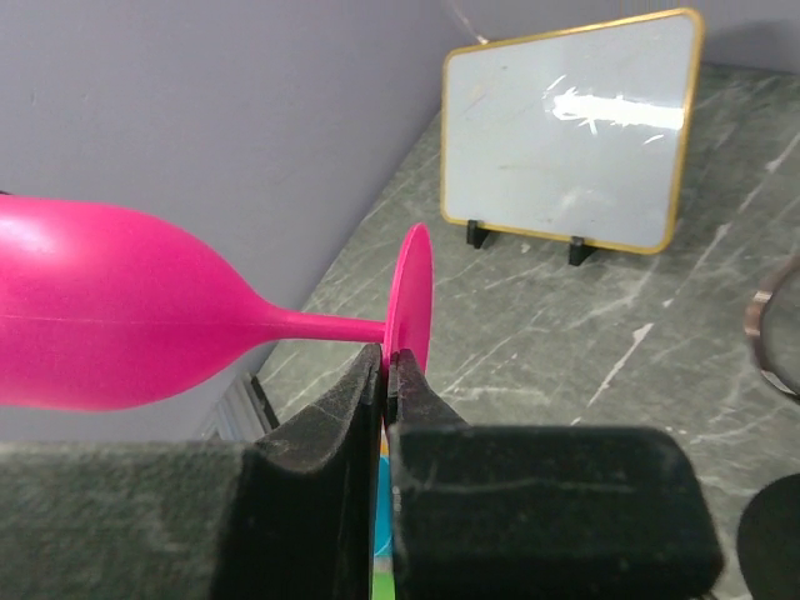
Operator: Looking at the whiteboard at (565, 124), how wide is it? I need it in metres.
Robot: 0.208 m
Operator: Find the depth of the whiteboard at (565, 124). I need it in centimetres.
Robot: 50.6 cm
